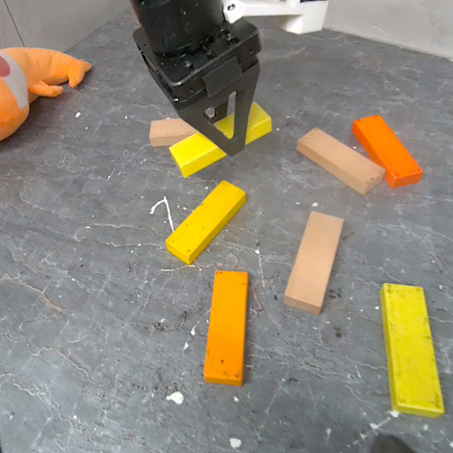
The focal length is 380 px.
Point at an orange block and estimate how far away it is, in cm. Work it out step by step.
Pixel: (226, 328)
Endpoints: (223, 384), (231, 271)
Size in pixels = √((231 − 223)² + (384 − 271)²) = 113 px
Real size ≈ 8.7 cm
Distance from the camera = focal length × real size ÷ size in pixels = 380 × 8.7 ÷ 113 = 29.3 cm
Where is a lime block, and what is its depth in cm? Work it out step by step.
Pixel: (411, 350)
Endpoints: (387, 354), (434, 347)
Size in pixels = √((434 − 387)² + (354 − 347)²) = 48 px
Real size ≈ 3.4 cm
Distance from the camera = focal length × real size ÷ size in pixels = 380 × 3.4 ÷ 48 = 26.9 cm
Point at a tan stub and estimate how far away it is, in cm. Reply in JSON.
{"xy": [166, 131], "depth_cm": 45.0}
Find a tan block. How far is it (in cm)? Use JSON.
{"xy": [313, 263], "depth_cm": 32.6}
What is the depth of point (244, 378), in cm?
29.2
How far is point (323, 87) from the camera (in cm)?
48.6
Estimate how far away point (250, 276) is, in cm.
34.3
